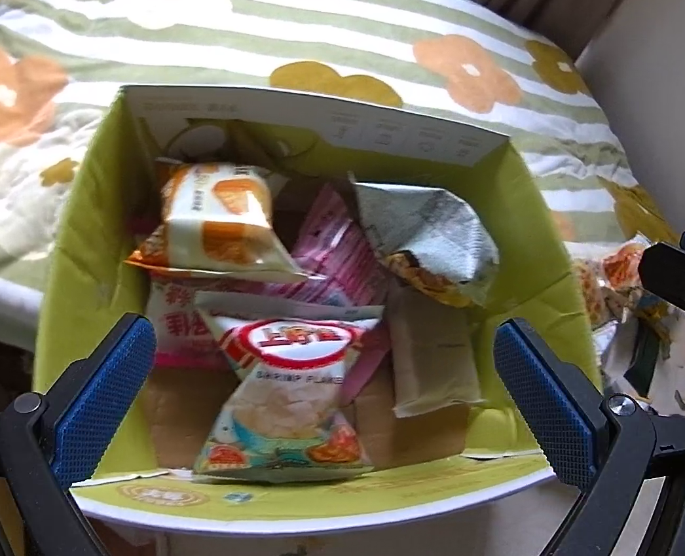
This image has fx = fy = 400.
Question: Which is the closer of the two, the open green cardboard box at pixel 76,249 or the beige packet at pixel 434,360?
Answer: the open green cardboard box

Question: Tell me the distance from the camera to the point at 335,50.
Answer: around 73.1 centimeters

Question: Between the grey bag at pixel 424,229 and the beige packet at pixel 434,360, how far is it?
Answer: around 9.6 centimeters

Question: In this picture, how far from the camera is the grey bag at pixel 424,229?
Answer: around 27.3 centimeters

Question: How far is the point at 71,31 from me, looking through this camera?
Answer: around 56.5 centimeters

